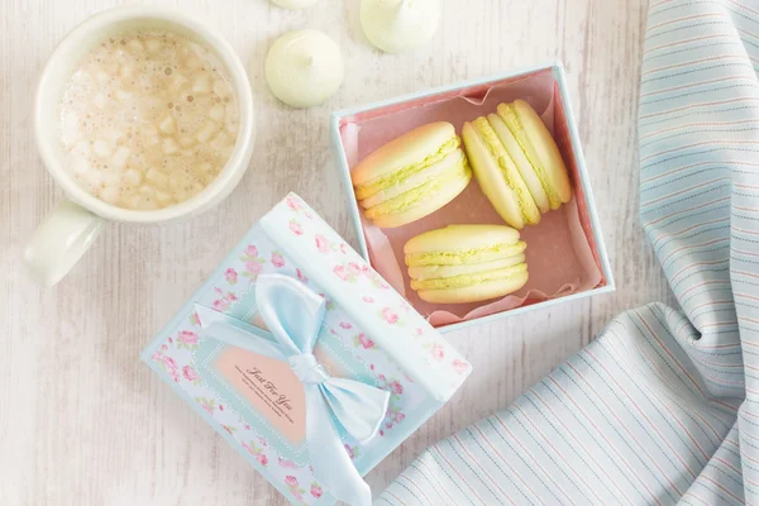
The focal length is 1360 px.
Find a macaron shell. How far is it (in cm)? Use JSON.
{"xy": [463, 268], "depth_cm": 54.3}
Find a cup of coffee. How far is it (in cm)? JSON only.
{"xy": [135, 127], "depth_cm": 52.0}
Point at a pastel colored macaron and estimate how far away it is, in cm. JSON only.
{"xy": [518, 163], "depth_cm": 54.7}
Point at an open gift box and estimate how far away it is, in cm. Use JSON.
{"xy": [547, 240], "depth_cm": 57.4}
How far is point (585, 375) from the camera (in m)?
0.565
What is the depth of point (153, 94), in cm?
52.1
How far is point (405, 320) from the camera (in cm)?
50.2
